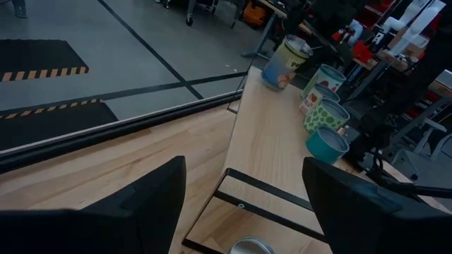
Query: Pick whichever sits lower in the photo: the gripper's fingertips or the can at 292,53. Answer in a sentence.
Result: In the photo, the gripper's fingertips appear lower than the can at 292,53.
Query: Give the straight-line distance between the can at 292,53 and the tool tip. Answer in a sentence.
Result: It's 41.2 centimetres.
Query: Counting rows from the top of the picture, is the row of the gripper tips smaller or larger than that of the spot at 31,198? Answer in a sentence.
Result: The row number is smaller for the gripper tips.
